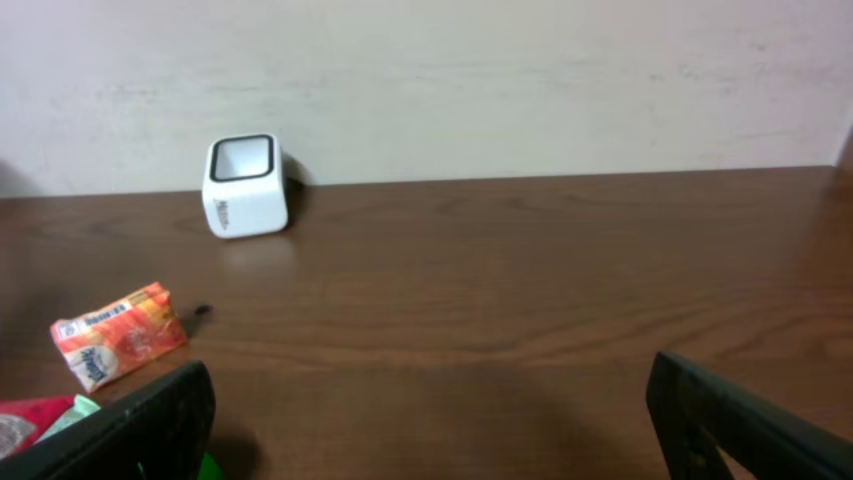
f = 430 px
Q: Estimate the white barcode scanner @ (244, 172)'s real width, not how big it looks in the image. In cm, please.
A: I'd put it at 8.7 centimetres.
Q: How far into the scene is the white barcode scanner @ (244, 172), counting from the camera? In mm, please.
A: 499 millimetres from the camera.
